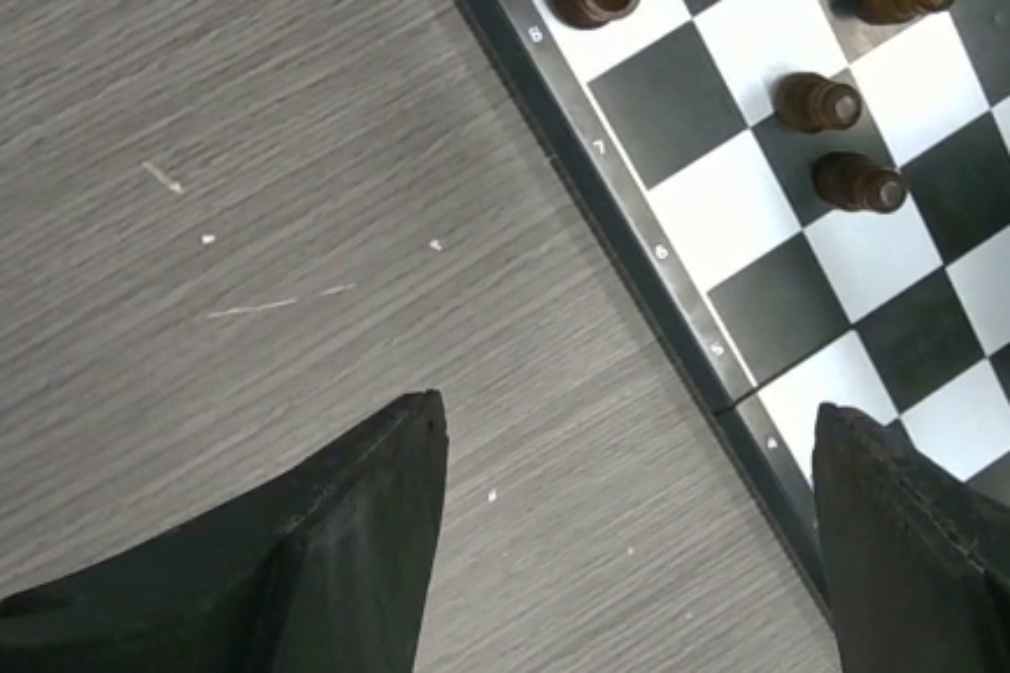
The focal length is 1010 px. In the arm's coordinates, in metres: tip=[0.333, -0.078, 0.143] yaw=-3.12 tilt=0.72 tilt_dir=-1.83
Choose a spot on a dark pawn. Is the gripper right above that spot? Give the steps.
Dark pawn: pixel (857, 185)
Spot straight below the gripper: (516, 277)
Offset right in the image ≈ 0.083 m
Offset up in the image ≈ 0.026 m
Image right, in the arm's axes = (cos(yaw), sin(yaw)) = (cos(-3.12), sin(-3.12)) = (-1.000, -0.022)
Image up, in the arm's axes = (-sin(yaw), cos(yaw)) = (0.022, -1.000)
Move = offset right × image right + offset up × image up = 0.083 × (-1.000, -0.022) + 0.026 × (0.022, -1.000) = (-0.082, -0.028) m
Goal = tip + move = (0.333, -0.078) + (-0.082, -0.028) = (0.251, -0.106) m
Length of the move = √((-0.082)² + (-0.028)²) = 0.087 m
Lined up (within 0.02 m)? 0.087 ≥ 0.02, so no
